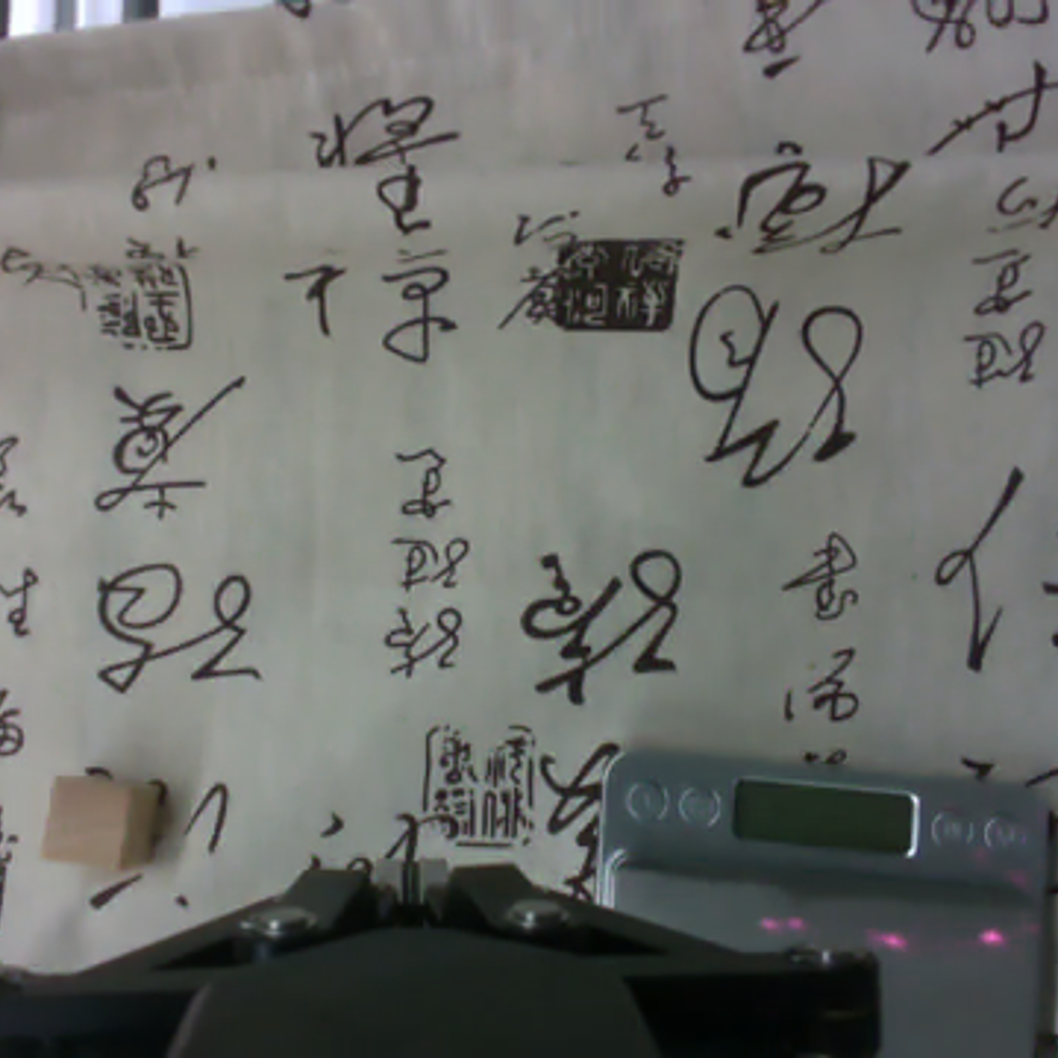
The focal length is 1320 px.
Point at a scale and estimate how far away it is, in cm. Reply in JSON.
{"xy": [768, 856], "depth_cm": 31.4}
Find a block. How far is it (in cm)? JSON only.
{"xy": [104, 812], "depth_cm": 31.3}
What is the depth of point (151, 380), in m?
0.338
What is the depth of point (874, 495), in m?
0.327
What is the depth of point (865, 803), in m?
0.314
